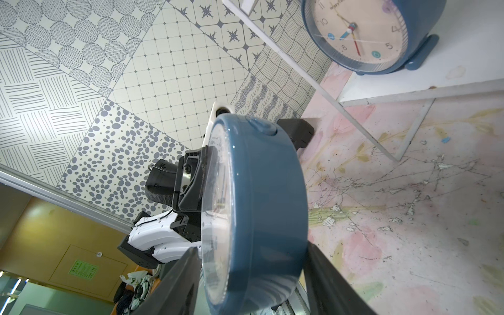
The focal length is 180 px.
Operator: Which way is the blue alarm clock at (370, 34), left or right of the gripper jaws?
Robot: Right, as far as I can tell.
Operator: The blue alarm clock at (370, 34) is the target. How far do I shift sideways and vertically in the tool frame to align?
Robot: Move 12 centimetres right and 11 centimetres up.
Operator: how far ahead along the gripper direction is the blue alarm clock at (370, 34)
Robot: Looks like 15 centimetres.
